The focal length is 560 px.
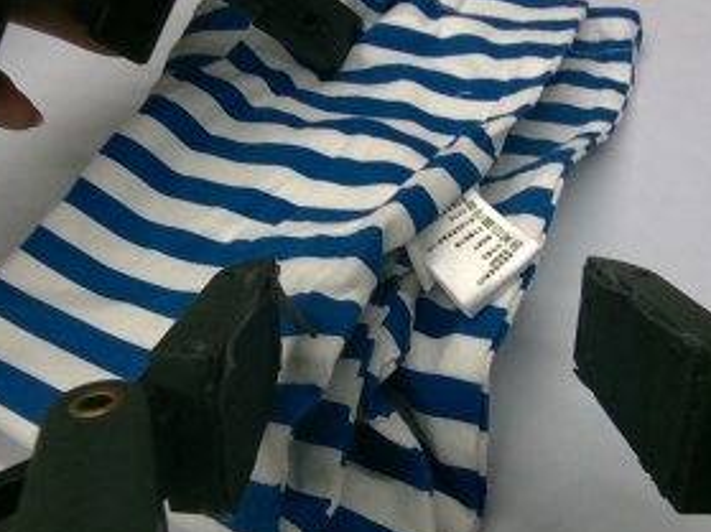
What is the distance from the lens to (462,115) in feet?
0.540

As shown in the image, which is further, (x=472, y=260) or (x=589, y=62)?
(x=589, y=62)

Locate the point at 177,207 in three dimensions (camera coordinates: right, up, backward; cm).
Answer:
(-5.2, 1.7, -16.6)

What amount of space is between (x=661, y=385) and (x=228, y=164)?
13.5 centimetres

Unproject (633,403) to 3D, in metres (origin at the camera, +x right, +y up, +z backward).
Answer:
(0.040, -0.020, -0.078)

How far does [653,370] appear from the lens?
7.3 centimetres

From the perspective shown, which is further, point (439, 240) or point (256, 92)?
point (256, 92)

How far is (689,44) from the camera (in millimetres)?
197

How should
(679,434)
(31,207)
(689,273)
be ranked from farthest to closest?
(31,207)
(689,273)
(679,434)

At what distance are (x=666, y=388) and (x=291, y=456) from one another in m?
0.071

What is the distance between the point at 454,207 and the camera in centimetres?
13.0

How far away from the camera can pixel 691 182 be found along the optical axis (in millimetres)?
163

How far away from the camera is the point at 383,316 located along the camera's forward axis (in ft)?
0.408

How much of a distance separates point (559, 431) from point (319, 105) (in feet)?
0.395

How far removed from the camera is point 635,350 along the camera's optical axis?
0.077m

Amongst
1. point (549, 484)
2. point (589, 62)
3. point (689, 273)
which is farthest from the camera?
point (589, 62)

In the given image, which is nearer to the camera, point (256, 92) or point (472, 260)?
point (472, 260)

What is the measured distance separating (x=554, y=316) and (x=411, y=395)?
0.159 feet

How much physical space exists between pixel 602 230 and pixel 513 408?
0.062 metres

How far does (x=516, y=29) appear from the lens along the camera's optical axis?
0.611ft

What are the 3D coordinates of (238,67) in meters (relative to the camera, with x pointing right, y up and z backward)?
(-0.040, 0.068, -0.191)

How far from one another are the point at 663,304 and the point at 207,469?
6.4cm

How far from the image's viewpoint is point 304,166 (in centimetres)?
16.0
